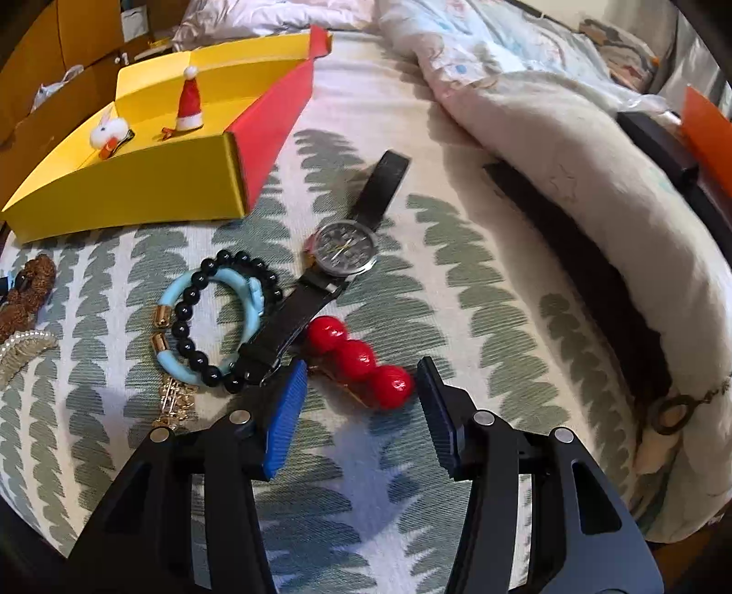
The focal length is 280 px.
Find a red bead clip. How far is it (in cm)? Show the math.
Location: (341, 359)
Edge pixels: (340, 384), (370, 346)
Size in pixels = √((370 − 340)² + (384 − 346)²) = 48 px
True size ≈ 2.1 cm
Distance from the camera = focal length × true size / size in pixels = 280 × 2.1 / 48 = 12.2 cm
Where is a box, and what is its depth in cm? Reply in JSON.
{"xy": [255, 85], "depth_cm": 26.7}
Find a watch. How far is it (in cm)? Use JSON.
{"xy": [341, 248], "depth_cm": 15.6}
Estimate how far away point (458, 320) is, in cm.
14.4
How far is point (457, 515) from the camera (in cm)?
9.3
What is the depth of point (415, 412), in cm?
11.8
